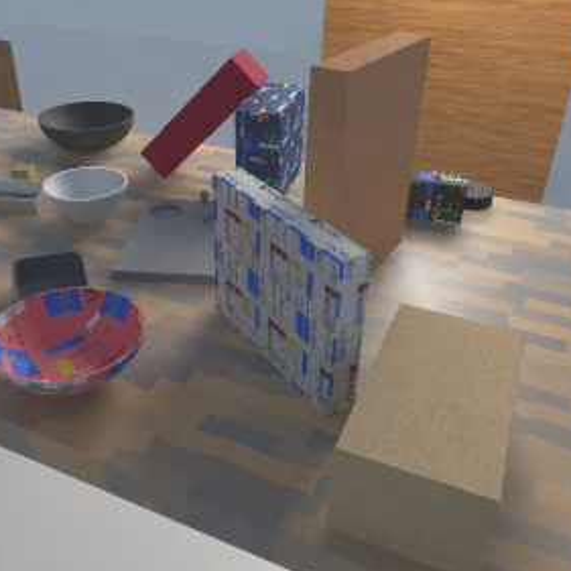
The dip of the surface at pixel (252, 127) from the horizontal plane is 90°.
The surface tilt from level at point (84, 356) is 0°.
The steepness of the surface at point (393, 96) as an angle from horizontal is 90°.
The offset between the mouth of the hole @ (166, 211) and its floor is 6 millimeters.
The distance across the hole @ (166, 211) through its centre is 39 millimeters.
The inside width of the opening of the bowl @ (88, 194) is 85 millimeters.
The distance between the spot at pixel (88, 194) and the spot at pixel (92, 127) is 249 millimeters.
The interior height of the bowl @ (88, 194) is 36 millimeters.
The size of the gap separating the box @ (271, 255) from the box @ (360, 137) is 40 millimeters.
